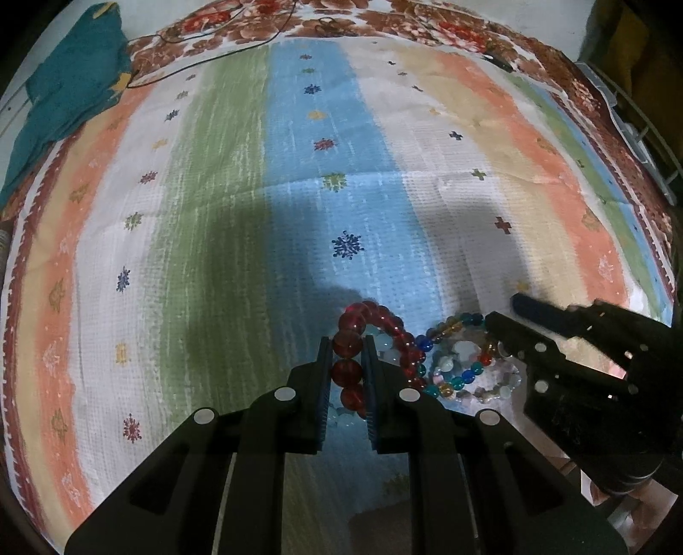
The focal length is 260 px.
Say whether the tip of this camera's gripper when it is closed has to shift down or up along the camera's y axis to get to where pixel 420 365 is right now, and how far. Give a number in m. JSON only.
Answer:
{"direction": "down", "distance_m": 0.020}

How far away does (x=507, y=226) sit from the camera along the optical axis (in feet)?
0.674

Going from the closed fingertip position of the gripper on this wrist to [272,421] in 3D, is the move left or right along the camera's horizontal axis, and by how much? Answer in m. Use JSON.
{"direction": "left", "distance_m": 0.021}

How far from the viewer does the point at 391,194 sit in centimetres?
20.7

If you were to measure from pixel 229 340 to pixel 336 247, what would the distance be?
0.099m

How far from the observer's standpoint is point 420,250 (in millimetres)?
190

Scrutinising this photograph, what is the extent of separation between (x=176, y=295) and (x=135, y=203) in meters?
0.121

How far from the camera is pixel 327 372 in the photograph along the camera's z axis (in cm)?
9.5

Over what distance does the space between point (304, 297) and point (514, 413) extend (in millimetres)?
183

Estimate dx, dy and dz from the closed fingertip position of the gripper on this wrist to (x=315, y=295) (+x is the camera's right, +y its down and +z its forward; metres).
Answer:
(-0.020, -0.026, 0.045)

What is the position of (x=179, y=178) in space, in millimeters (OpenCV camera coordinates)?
(-160, -99, 200)

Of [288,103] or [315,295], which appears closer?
[315,295]

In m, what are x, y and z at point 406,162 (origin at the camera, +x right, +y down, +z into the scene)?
(0.056, -0.112, 0.222)

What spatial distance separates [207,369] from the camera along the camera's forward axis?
0.147 meters

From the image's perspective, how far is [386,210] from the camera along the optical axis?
0.660ft

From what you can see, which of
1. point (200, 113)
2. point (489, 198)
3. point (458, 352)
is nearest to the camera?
point (458, 352)

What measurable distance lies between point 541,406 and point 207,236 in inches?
9.18

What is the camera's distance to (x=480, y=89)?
12.42 inches

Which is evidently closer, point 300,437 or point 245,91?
point 300,437

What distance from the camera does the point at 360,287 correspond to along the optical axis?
7.07 inches

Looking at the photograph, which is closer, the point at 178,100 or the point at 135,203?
the point at 135,203

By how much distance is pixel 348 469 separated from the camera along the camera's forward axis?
135mm

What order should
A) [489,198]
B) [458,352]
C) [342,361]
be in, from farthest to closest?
[489,198]
[458,352]
[342,361]

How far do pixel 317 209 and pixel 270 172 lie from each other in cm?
6.1

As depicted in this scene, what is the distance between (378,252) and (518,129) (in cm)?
32.4

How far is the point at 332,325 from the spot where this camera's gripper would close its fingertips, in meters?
0.041

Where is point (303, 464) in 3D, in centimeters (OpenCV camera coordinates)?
(-2.7, 11.3, 13.3)
